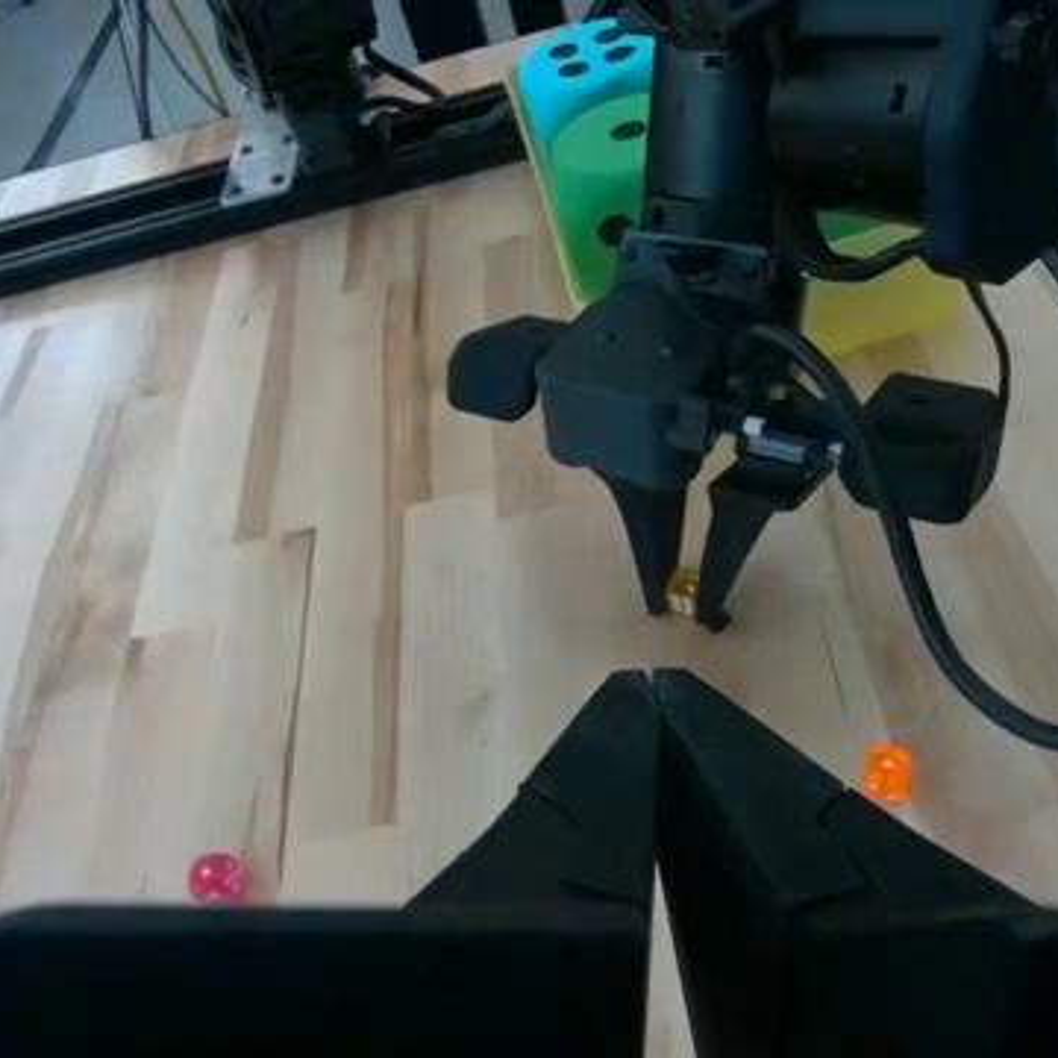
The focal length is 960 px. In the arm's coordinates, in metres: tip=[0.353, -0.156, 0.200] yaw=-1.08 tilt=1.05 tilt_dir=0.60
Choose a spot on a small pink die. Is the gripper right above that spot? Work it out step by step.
Small pink die: at (221, 877)
Going straight down, the gripper lands: below the image
Error right in the image ≈ -0.179 m
Error up in the image ≈ 0.068 m
Image right, in the arm's axes = (cos(yaw), sin(yaw)) = (cos(-1.08), sin(-1.08)) = (0.471, -0.882)
Image up, in the arm's axes = (-sin(yaw), cos(yaw)) = (0.882, 0.471)
Move = error right * image right + error up * image up = -0.179 * (0.471, -0.882) + 0.068 * (0.882, 0.471) = (-0.024, 0.190) m
Goal = tip + move = (0.353, -0.156) + (-0.024, 0.190) = (0.329, 0.034) m
Distance to move = sqrt((-0.024)^2 + 0.190^2) = 0.192 m
Lined up (within 0.02 m)? 0.192 >= 0.02, so no
